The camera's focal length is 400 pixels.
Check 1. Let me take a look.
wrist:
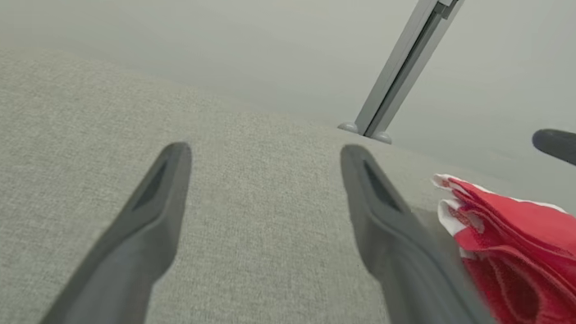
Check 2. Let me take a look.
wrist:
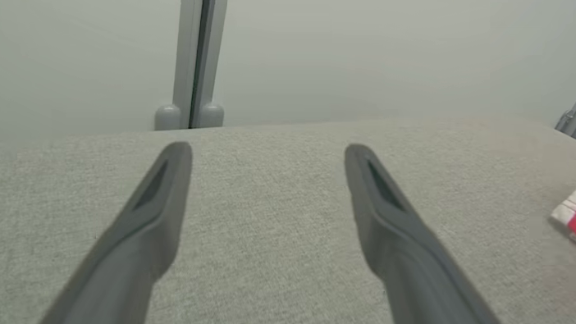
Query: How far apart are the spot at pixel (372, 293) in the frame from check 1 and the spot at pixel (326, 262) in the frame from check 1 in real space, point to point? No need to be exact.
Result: 0.03 meters
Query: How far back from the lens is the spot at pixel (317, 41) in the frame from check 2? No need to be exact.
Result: 0.65 meters
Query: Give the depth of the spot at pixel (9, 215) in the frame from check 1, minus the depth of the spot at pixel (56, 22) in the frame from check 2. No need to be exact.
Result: -0.27 meters
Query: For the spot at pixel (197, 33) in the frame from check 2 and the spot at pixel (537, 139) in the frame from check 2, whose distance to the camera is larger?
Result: The spot at pixel (197, 33) in the frame from check 2
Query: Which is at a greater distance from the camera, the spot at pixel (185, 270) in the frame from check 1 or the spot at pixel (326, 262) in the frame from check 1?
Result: The spot at pixel (326, 262) in the frame from check 1
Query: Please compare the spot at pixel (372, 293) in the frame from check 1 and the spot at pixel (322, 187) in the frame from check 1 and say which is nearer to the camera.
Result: The spot at pixel (372, 293) in the frame from check 1
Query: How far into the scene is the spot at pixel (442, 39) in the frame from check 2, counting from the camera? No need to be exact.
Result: 0.75 meters
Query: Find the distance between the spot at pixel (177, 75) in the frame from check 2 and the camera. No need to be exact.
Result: 0.58 meters
